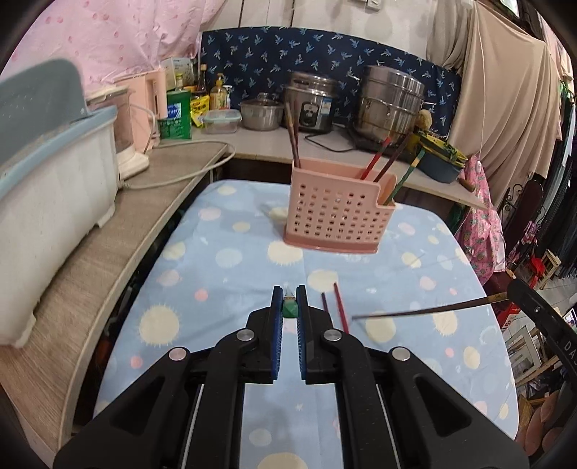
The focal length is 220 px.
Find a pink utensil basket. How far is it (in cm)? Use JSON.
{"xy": [335, 212], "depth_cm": 35.2}
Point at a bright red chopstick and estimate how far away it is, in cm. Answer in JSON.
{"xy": [367, 171], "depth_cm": 36.0}
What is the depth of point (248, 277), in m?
0.33
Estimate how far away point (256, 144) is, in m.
0.69
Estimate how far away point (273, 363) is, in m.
0.06
